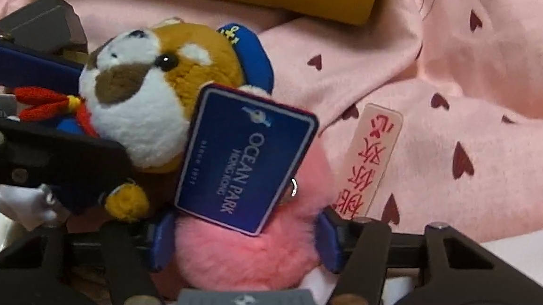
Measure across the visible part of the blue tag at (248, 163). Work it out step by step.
Actual span ≈ 3.1 cm
Edges: (188, 142), (291, 179)
Span in pixels = √((291 − 188)² + (179 − 142)²) = 109 px
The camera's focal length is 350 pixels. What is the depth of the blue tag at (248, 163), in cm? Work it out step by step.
Distance from the camera = focal length × actual span ÷ span in pixels = 350 × 3.1 ÷ 109 = 10.0 cm
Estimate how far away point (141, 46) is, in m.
0.11
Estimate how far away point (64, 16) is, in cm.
16.7
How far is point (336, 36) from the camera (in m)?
0.23
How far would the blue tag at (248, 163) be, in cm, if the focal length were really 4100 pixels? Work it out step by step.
Distance from the camera = focal length × actual span ÷ span in pixels = 4100 × 3.1 ÷ 109 = 116.6 cm
